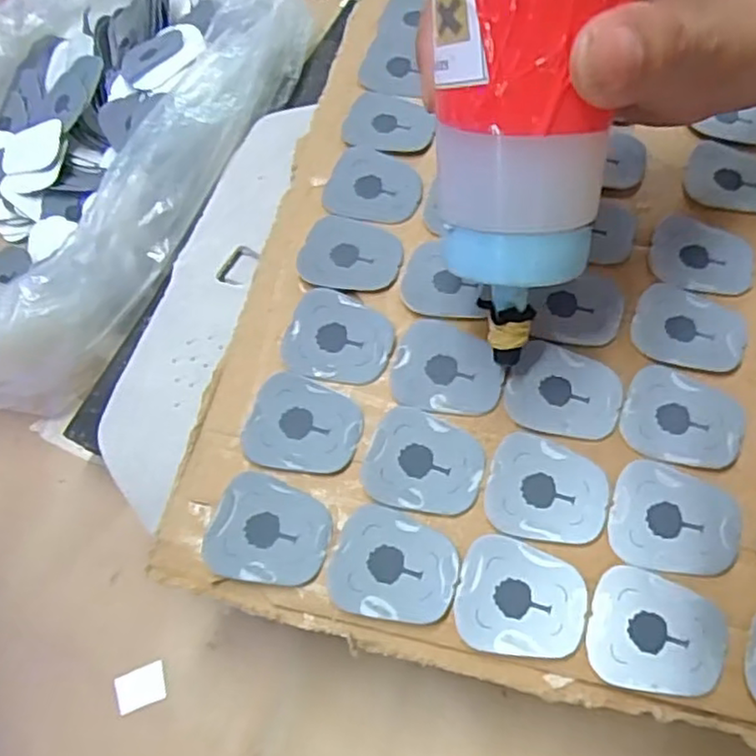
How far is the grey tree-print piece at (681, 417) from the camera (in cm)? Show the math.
Endpoints: (623, 403), (741, 444)
True size ≈ 4.3 cm
Size in the image = √((741 − 623)² + (444 − 403)²) = 125 px
Focal length ≈ 660 px
Distance from the camera = focal length × true size / size in the image = 660 × 4.3 / 125 = 22.7 cm
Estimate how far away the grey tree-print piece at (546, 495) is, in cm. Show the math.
Endpoints: (484, 490), (609, 490)
True size ≈ 4.1 cm
Size in the image = 609 − 484 = 125 px
Distance from the camera = focal length × true size / size in the image = 660 × 4.1 / 125 = 21.6 cm
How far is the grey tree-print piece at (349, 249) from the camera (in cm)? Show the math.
Endpoints: (297, 257), (403, 256)
True size ≈ 4.1 cm
Size in the image = √((403 − 297)² + (257 − 256)²) = 106 px
Distance from the camera = focal length × true size / size in the image = 660 × 4.1 / 106 = 25.5 cm
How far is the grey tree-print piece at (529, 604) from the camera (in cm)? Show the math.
Endpoints: (454, 598), (588, 598)
True size ≈ 4.1 cm
Size in the image = 588 − 454 = 134 px
Distance from the camera = focal length × true size / size in the image = 660 × 4.1 / 134 = 20.2 cm
